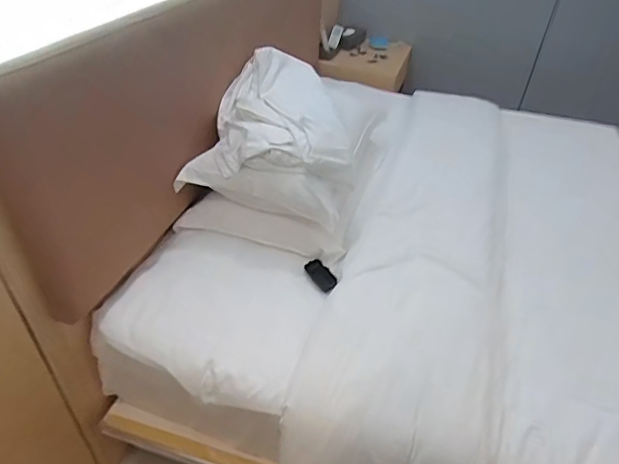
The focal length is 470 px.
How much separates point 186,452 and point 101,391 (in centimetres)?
26.8

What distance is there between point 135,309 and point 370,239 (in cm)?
61.9

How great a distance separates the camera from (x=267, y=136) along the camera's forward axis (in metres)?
1.24

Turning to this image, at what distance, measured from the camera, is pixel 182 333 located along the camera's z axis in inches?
42.13

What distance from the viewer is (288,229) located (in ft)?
4.22

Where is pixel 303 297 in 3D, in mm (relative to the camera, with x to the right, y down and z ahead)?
(-16, 165, 1183)

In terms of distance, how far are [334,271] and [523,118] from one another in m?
1.38

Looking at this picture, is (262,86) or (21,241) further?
(262,86)

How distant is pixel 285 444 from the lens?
985 millimetres

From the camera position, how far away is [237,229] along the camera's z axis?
51.63 inches

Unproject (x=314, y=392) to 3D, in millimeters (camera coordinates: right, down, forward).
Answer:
(11, 354, 1025)

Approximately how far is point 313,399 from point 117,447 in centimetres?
64.0

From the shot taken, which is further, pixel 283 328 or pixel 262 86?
pixel 262 86

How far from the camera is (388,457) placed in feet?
2.98

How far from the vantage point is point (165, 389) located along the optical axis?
1100 millimetres

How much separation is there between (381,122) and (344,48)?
84.1cm

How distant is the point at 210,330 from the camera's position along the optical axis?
3.551ft

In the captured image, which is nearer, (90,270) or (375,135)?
(90,270)

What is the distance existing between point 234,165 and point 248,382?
1.822ft

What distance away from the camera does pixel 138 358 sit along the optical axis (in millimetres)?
1049

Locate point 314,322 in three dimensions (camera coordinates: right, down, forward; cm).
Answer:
(1.3, 22.3, 115.3)

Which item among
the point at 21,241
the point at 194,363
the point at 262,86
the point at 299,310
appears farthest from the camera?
the point at 262,86

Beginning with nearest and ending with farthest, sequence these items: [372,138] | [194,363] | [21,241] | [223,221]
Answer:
[21,241]
[194,363]
[223,221]
[372,138]
